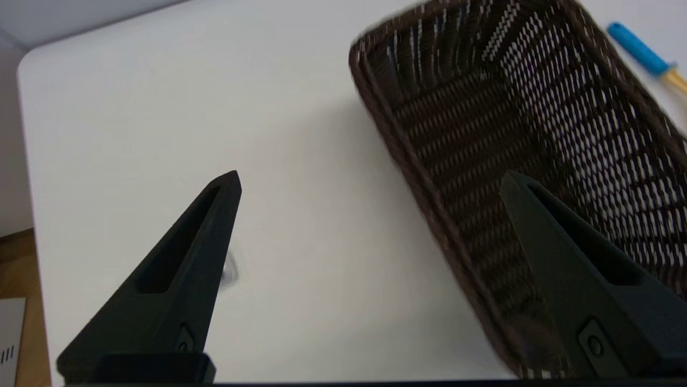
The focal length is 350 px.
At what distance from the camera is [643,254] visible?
0.294m

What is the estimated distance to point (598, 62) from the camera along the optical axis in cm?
27.8

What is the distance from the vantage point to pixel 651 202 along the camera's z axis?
0.278 m

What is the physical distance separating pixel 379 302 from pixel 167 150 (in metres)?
0.284

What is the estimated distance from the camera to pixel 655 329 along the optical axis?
0.203 feet

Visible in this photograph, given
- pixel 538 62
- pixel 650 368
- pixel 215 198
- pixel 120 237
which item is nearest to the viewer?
pixel 650 368

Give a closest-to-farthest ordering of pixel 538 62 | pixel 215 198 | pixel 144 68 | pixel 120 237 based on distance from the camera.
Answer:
pixel 215 198 → pixel 538 62 → pixel 120 237 → pixel 144 68

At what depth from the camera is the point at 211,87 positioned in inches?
16.04

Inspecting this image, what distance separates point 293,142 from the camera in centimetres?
38.4

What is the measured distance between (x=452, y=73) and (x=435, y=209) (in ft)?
0.646

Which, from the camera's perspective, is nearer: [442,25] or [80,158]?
[442,25]

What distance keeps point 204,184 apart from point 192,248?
31.8cm

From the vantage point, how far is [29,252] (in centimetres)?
113.9

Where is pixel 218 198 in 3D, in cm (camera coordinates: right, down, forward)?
(-3.7, 0.1, 10.3)

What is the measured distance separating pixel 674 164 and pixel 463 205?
6.31 inches

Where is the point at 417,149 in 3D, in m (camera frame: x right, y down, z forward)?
(0.077, -0.045, 0.361)

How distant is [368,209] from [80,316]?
31.5cm

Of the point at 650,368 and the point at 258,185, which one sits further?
the point at 258,185

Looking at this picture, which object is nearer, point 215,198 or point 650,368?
point 650,368

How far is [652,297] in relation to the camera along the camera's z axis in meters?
0.069

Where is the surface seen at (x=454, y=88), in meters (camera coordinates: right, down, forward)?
(0.121, -0.113, 0.375)

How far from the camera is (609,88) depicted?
278 millimetres

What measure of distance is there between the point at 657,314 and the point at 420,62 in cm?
31.7
